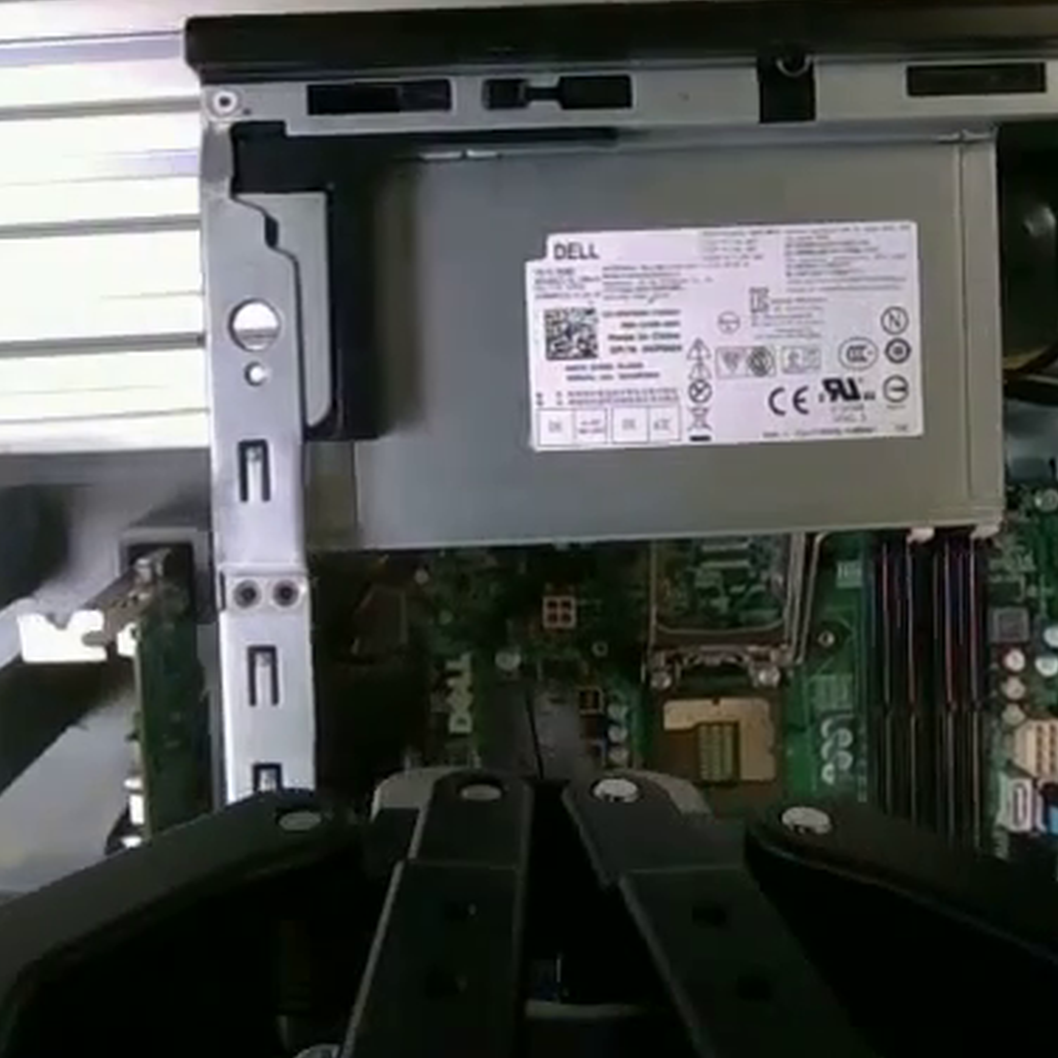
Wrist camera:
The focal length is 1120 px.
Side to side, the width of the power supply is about 3.0 inches.
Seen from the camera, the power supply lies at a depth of 8.6 inches.
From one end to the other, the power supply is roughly 4.9 inches.
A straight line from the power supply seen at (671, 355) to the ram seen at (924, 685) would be 8.2 inches long.
